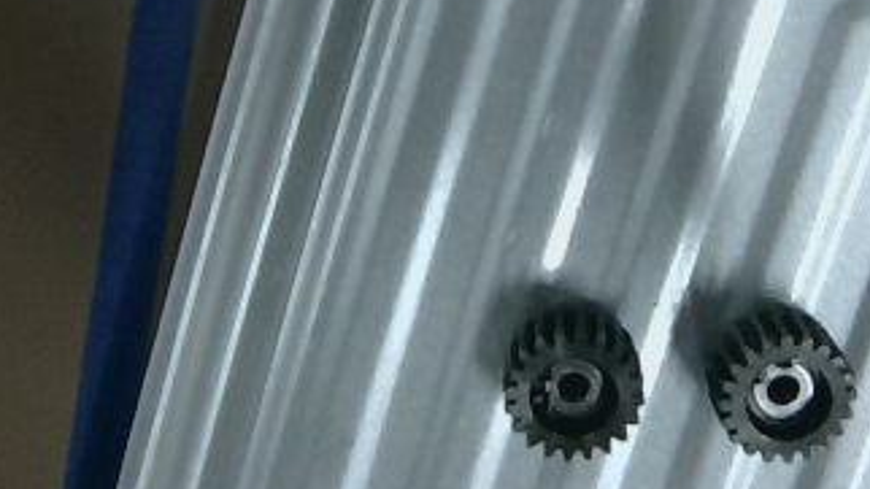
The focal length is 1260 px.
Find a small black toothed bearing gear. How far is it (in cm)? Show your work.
Pixel: (574, 376)
Endpoints: (574, 303), (574, 455)
Size in the image = 455 - 303 = 152 px
True size ≈ 2.3 cm
Depth = focal length × true size / size in the image = 1260 × 2.3 / 152 = 19.1 cm
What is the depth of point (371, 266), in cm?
20.0
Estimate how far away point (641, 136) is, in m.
0.196
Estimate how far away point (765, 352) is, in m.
0.189
